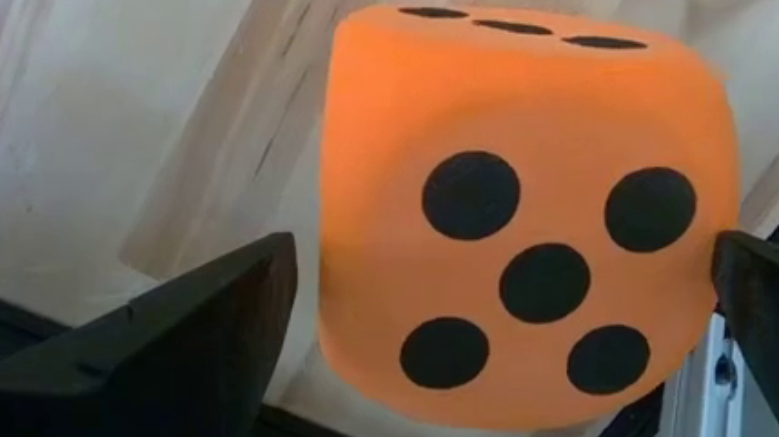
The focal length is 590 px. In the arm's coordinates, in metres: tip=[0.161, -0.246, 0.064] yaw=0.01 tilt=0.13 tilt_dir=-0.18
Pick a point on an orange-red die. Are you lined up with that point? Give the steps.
Orange-red die: pixel (529, 151)
Spot straight below the gripper: (509, 252)
Gap right in the picture ≈ 0.001 m
Gap up in the picture ≈ 0.022 m
Picture right, in the arm's axes = (cos(yaw), sin(yaw)) = (cos(0.01), sin(0.01)) = (1.000, 0.010)
Picture up, in the arm's axes = (-sin(yaw), cos(yaw)) = (-0.010, 1.000)
Move = gap right × picture right + gap up × picture up = 0.001 × (1.000, 0.010) + 0.022 × (-0.010, 1.000) = (0.001, 0.022) m
Target = tip + move = (0.161, -0.246) + (0.001, 0.022) = (0.162, -0.224) m
Length of the move = √(0.001² + 0.022²) = 0.022 m
Lined up (within 0.02 m)? 0.022 ≥ 0.02, so no
